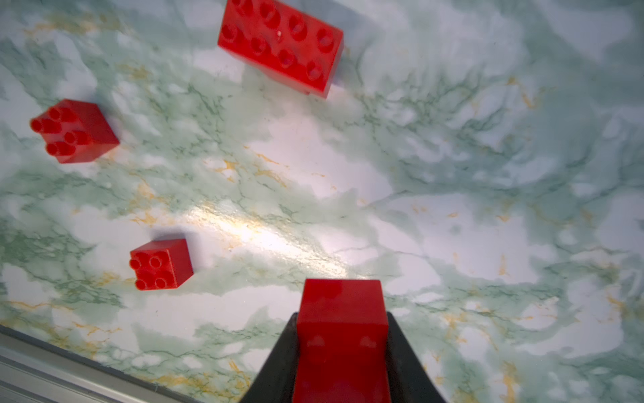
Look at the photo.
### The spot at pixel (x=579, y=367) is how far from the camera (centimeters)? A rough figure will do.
20 cm or so.

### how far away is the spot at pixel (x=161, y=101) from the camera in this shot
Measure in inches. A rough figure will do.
Close to 7 in.

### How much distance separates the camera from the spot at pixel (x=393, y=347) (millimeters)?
It's 74 mm away.

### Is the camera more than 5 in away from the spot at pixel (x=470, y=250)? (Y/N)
Y

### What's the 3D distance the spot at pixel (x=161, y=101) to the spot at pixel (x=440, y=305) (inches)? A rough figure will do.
Around 11 in.

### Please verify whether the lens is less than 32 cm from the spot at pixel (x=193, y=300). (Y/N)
Y

